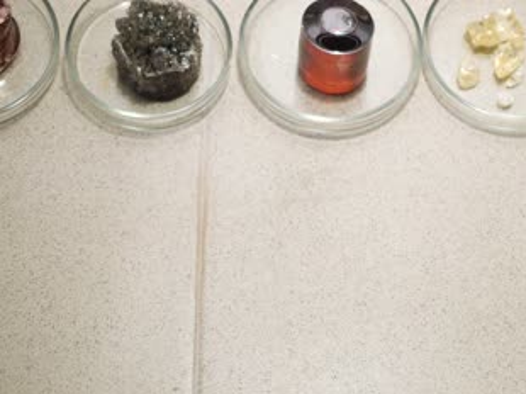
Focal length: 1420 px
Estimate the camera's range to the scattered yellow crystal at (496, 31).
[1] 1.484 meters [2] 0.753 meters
2
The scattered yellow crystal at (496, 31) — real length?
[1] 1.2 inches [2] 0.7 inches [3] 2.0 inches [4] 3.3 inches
1
